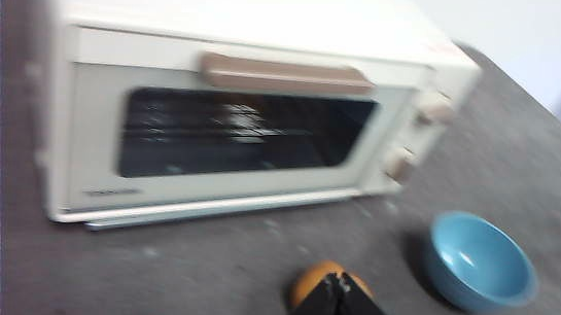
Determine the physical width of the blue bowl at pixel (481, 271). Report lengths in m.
about 0.115 m

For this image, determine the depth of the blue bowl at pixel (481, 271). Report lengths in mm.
about 544 mm

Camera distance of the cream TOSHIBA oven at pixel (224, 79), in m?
about 0.310 m

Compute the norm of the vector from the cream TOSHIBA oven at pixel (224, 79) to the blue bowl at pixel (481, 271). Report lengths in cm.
about 37.4 cm

